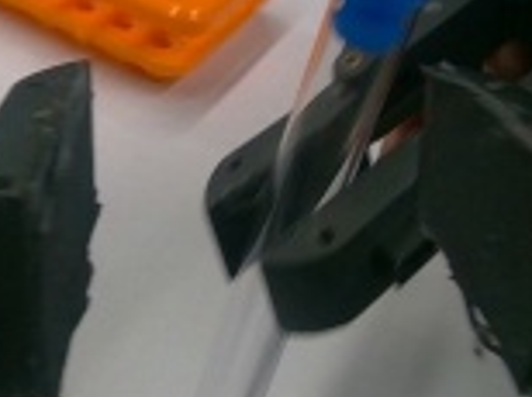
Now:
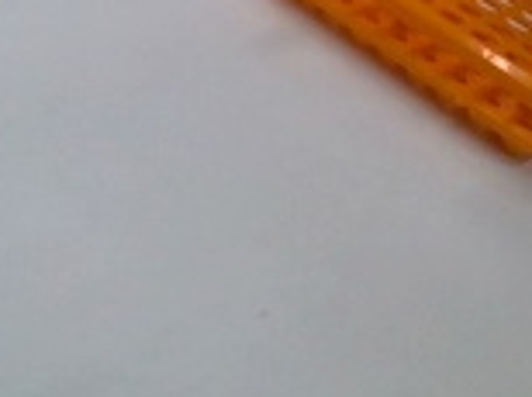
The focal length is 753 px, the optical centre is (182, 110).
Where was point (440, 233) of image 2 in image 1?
hidden
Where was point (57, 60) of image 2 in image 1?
out of view
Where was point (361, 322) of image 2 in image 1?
out of view
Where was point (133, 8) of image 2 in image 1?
out of view
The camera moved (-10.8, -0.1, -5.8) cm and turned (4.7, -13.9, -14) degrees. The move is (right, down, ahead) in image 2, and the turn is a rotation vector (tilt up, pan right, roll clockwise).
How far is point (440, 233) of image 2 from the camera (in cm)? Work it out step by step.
In image 1: hidden, so can't triangulate
Depth by eye ≈ 34.9 cm
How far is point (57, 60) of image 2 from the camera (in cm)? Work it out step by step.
In image 1: out of view, so can't triangulate
Depth by eye ≈ 37.8 cm
